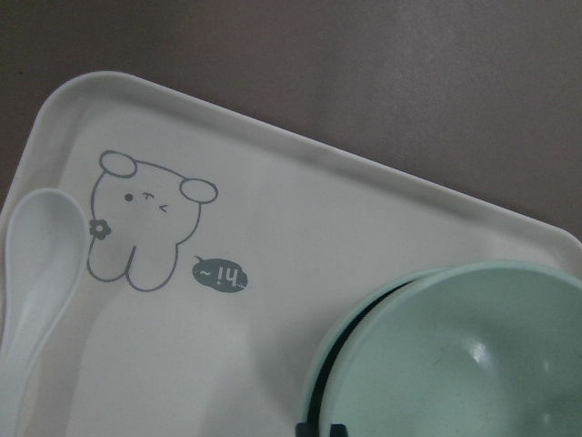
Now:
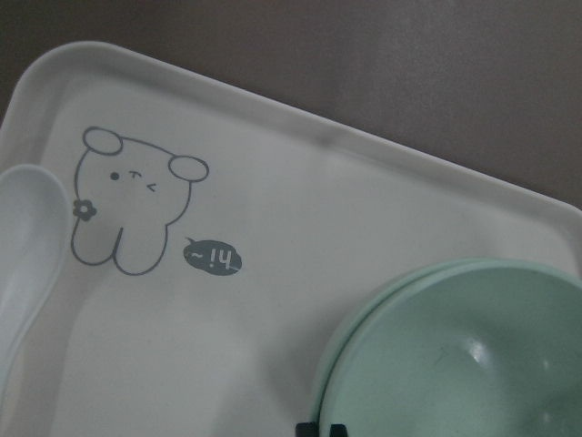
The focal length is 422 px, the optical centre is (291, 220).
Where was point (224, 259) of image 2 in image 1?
[230, 277]
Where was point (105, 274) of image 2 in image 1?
[119, 290]
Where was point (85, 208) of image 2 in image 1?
[100, 228]
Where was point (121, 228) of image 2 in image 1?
[134, 246]
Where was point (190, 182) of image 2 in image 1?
[200, 204]
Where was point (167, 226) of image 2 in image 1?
[178, 245]
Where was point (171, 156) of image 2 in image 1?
[182, 178]
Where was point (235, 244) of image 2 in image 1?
[241, 263]
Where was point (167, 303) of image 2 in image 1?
[176, 318]
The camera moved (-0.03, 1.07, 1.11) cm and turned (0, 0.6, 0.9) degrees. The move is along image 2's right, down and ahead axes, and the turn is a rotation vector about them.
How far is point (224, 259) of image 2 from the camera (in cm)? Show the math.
Match in image 1: (230, 277)
Lens distortion: small
Corrected for the turn = (230, 277) rotated by (0, -0.6, -0.9) degrees = (226, 278)
Parallax in y = 278 - 259 = 19 px
Pixels from centre = 278 - 220 = 58 px
Depth = (focal length · move down - pixels from centre · move ahead) / parallax = (422 · 1.07 - 58 · 1.11) / 19 = (451.54 - 64.38) / 19 = 387.16 / 19 = 20.4 cm
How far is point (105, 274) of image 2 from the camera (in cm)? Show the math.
Match in image 1: (119, 290)
Lens distortion: small
Corrected for the turn = (119, 290) rotated by (0, -0.6, -0.9) degrees = (115, 293)
Parallax in y = 293 - 274 = 19 px
Pixels from centre = 293 - 220 = 73 px
Depth = (focal length · move down - pixels from centre · move ahead) / parallax = (422 · 1.07 - 73 · 1.11) / 19 = (451.54 - 81.03) / 19 = 370.51 / 19 = 19.5 cm
